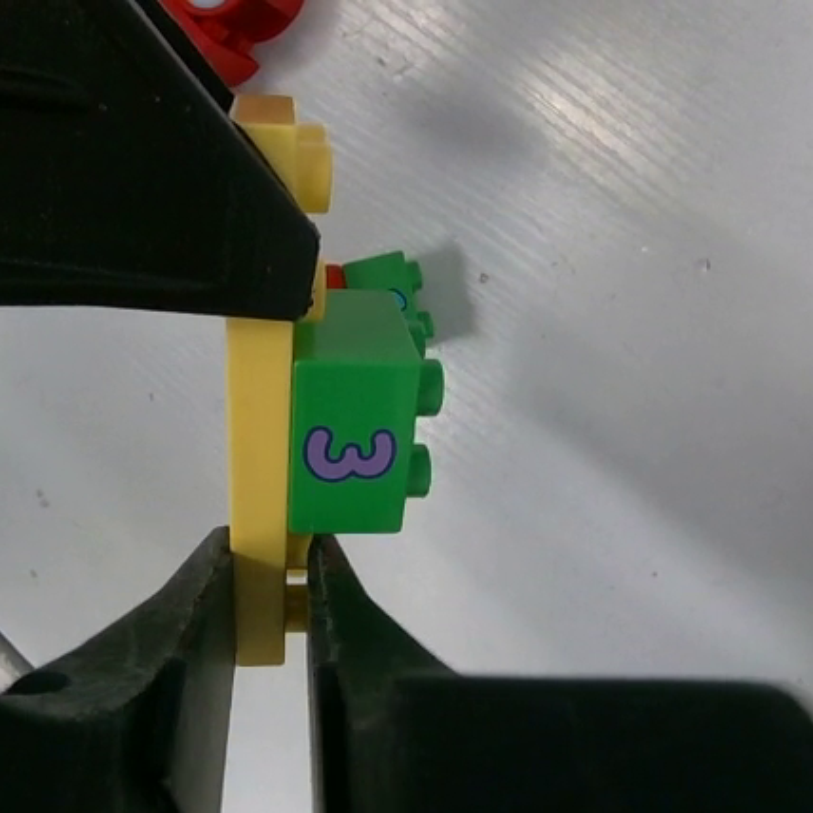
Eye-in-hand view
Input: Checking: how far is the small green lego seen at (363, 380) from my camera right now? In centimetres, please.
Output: 11.2 cm
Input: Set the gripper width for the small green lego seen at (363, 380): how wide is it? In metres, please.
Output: 0.022 m
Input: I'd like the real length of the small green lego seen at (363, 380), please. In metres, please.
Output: 0.042 m
